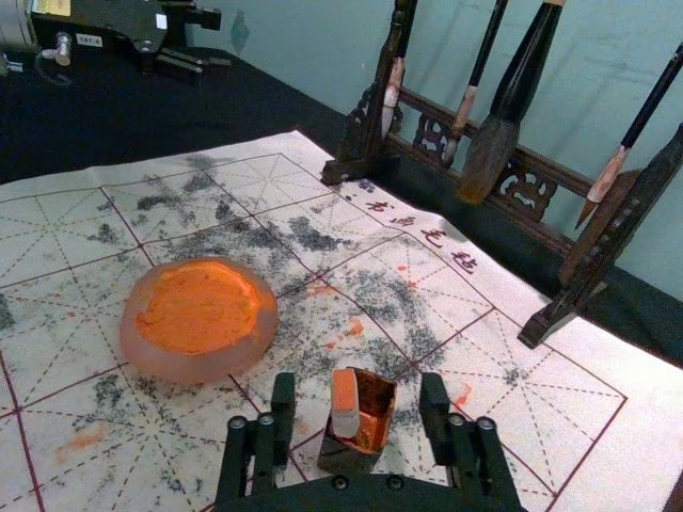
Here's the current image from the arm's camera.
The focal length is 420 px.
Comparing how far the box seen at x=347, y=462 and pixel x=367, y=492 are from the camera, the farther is the box seen at x=347, y=462.
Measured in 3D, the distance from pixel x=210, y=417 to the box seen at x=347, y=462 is 0.079 m.
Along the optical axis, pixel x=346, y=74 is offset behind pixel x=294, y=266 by 0.266 m.
